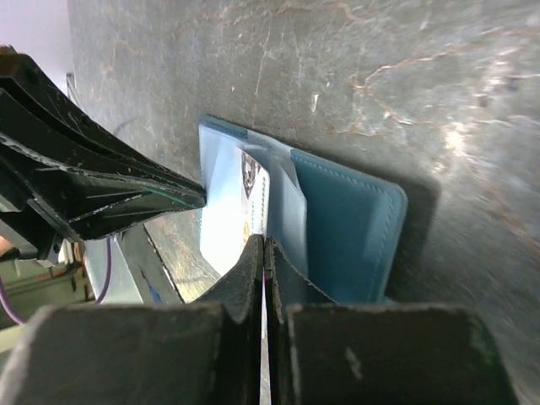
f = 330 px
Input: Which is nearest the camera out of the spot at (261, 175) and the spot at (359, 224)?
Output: spot at (359, 224)
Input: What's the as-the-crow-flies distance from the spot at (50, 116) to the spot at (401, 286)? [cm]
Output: 17.7
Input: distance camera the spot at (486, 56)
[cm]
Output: 8.7
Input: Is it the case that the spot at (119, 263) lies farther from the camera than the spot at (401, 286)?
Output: Yes.
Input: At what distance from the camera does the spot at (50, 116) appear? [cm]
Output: 16.1
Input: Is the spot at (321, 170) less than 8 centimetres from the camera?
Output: No.
